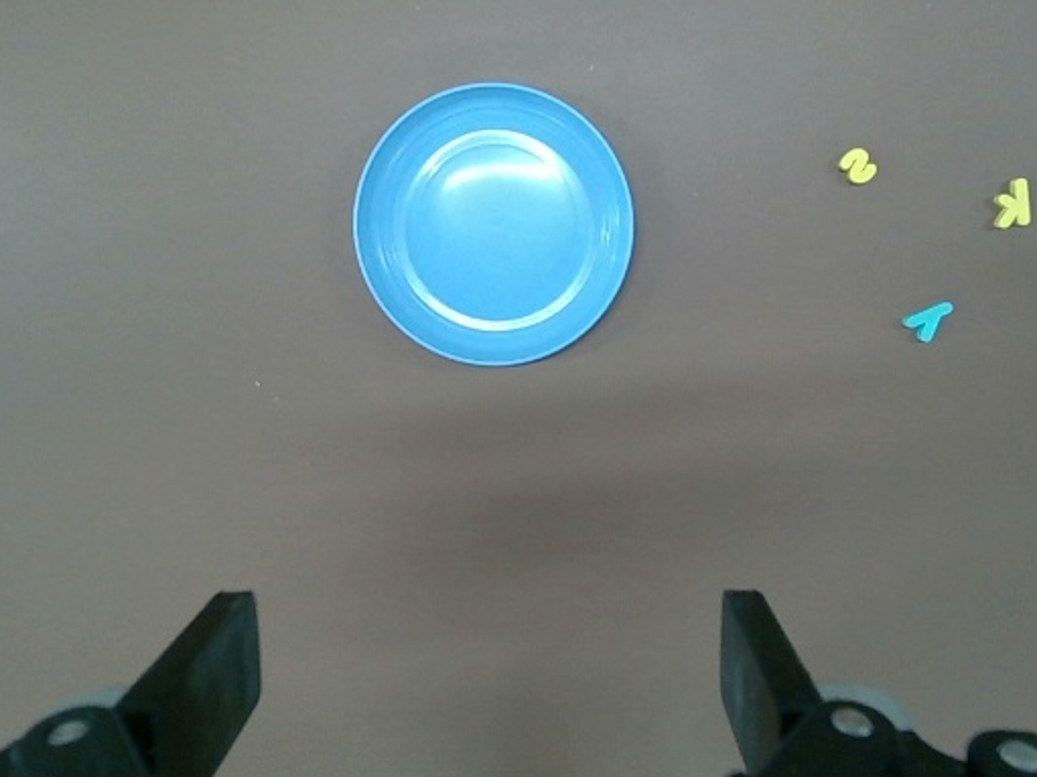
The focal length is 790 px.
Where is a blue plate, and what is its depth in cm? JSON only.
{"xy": [492, 195], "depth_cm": 56.7}
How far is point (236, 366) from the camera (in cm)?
59.8
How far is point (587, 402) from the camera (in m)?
0.587
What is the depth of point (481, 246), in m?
0.571
